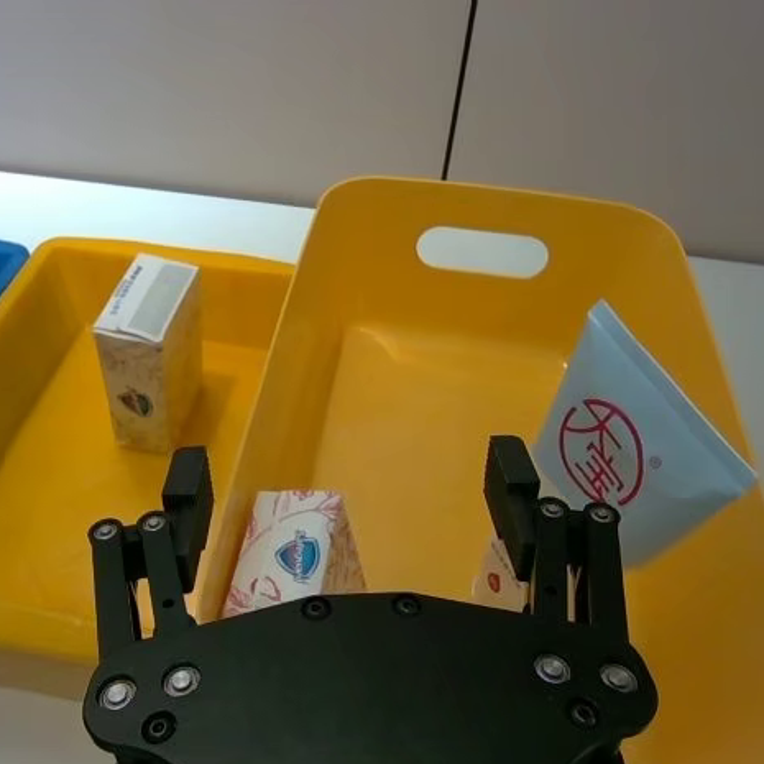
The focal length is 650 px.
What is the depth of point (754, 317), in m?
0.498
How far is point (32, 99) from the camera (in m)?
0.534
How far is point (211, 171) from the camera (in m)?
0.561
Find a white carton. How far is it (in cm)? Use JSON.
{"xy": [147, 329], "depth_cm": 31.5}
